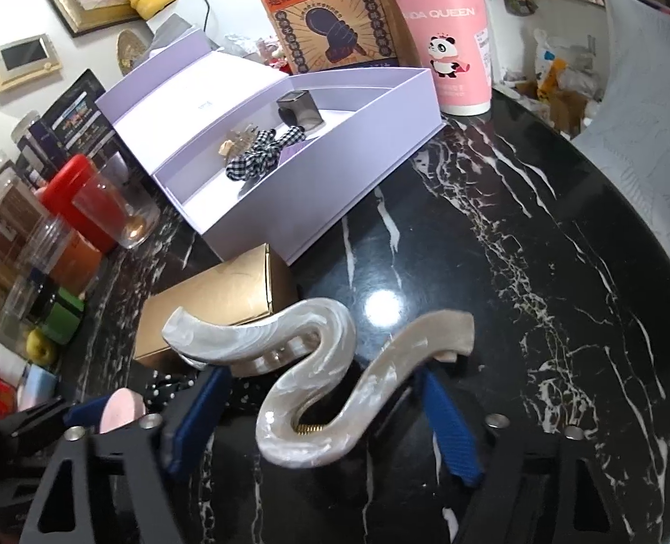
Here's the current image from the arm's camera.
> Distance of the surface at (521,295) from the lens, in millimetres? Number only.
123
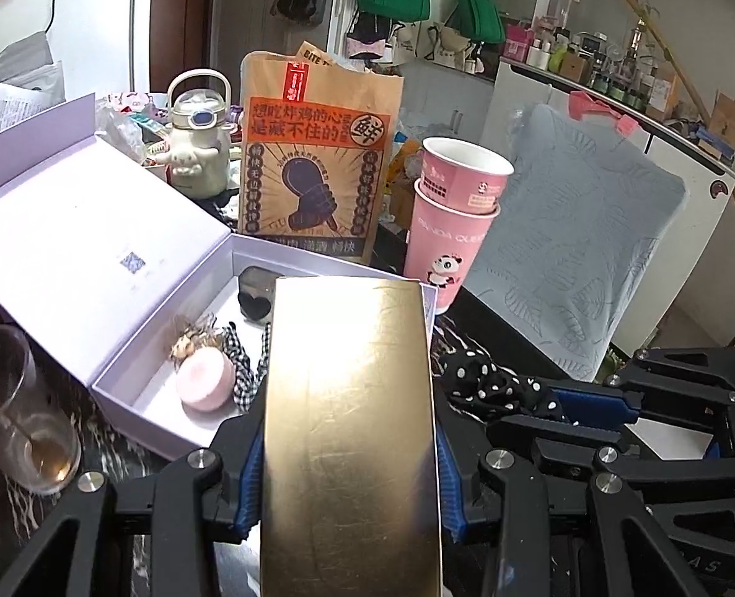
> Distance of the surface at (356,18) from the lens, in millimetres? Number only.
1579
